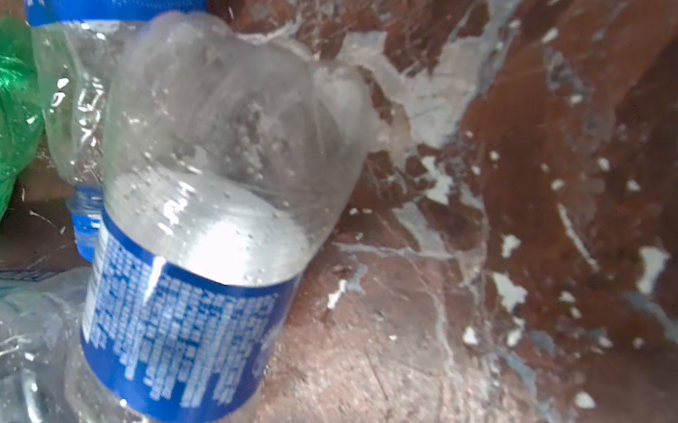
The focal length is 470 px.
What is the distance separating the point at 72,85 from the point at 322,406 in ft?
0.404

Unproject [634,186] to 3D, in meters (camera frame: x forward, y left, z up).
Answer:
(0.130, -0.063, 0.005)

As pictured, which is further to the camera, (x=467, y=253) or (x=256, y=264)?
(x=467, y=253)

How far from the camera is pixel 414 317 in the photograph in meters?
0.148

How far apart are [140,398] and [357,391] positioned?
0.071 meters

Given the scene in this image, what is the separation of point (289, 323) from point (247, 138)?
0.268 ft

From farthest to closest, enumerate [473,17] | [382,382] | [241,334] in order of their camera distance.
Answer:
1. [382,382]
2. [473,17]
3. [241,334]

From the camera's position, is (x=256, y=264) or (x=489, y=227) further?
(x=489, y=227)

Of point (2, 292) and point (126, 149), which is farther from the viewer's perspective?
point (2, 292)

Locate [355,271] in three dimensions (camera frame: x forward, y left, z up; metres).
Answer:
(0.150, -0.003, -0.017)

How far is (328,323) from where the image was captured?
155 millimetres

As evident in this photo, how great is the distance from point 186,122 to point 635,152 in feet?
0.333

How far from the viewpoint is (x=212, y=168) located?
0.089 meters

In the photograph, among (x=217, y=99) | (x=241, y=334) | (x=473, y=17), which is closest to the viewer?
(x=217, y=99)

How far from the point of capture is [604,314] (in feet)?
0.446

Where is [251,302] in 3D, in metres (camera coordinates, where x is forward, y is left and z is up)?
(0.106, 0.020, -0.020)

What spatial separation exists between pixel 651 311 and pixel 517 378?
3.3cm

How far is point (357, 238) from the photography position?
149mm

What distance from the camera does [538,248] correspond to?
0.137 metres

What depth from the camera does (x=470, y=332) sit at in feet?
0.474

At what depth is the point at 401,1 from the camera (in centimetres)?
13.5

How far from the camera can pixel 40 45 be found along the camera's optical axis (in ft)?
0.421

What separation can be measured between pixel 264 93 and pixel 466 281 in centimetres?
7.8
